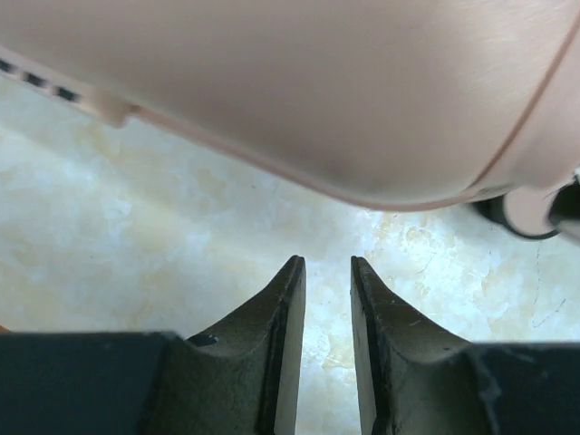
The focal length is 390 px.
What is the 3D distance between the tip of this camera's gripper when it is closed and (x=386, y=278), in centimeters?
15.9

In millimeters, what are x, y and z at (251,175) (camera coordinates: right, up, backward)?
(-28, 31, -296)

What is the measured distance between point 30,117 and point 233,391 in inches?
12.98

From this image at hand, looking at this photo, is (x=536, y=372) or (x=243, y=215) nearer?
(x=536, y=372)

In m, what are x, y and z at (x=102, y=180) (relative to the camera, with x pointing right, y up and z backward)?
(-0.139, 0.028, -0.307)

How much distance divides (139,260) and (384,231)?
188mm

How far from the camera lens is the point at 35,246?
31.7 centimetres

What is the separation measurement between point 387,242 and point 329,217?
48 millimetres

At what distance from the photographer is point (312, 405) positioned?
12.18 inches

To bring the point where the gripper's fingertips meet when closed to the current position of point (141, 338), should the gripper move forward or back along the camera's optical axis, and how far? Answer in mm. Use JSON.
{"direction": "back", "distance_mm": 113}

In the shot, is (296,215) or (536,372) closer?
(536,372)

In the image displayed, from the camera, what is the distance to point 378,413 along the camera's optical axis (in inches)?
3.24

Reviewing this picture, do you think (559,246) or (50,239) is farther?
(50,239)

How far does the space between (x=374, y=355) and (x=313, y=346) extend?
0.23 m

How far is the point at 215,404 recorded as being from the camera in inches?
1.99

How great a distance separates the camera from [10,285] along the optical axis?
32.2 centimetres

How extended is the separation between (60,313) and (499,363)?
1.161 ft

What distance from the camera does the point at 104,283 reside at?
12.38 inches

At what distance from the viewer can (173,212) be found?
0.30 m

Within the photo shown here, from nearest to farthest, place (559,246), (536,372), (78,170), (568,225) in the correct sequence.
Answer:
(536,372) < (568,225) < (559,246) < (78,170)

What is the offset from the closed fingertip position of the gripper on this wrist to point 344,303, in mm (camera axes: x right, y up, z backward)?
(28, -46, -150)

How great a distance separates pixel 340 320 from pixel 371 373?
0.21 m

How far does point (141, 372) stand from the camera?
0.112ft

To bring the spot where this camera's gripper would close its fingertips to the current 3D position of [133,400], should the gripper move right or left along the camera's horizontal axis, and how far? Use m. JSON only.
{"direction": "left", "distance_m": 0.027}

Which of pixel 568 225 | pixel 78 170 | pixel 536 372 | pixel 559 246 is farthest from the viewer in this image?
pixel 78 170

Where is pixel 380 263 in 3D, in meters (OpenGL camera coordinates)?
(0.069, -0.035, -0.293)

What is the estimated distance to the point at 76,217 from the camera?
0.31 m
